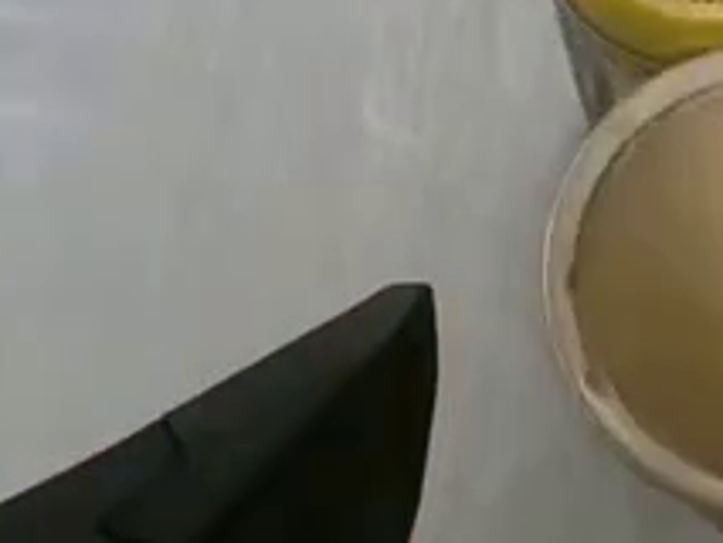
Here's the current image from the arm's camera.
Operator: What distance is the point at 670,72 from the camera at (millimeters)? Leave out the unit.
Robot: 130
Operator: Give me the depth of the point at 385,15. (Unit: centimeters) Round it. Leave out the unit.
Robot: 26
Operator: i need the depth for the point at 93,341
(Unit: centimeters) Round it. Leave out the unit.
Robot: 27
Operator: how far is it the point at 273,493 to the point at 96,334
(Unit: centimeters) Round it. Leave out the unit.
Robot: 20
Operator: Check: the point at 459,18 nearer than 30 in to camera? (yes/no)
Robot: Yes.
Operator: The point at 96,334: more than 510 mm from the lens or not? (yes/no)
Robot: No.
